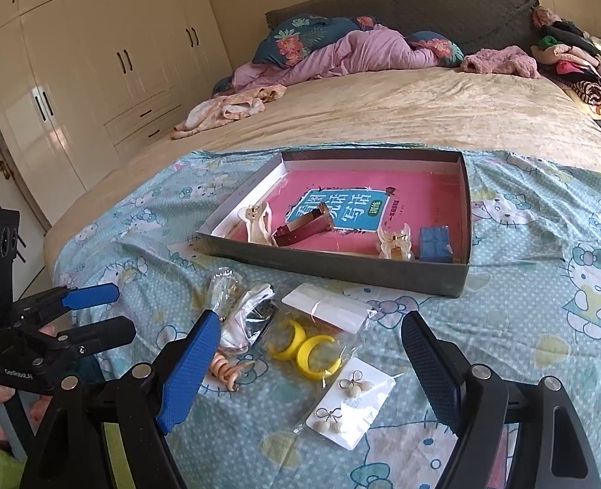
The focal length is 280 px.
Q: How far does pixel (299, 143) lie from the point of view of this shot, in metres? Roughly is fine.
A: about 0.58m
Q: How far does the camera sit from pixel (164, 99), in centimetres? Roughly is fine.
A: about 205cm
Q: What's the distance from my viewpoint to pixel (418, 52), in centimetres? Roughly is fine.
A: about 111cm
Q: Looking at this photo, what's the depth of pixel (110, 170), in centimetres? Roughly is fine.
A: about 180cm
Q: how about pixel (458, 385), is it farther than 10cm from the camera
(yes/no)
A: no
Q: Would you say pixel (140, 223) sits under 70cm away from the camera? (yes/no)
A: yes
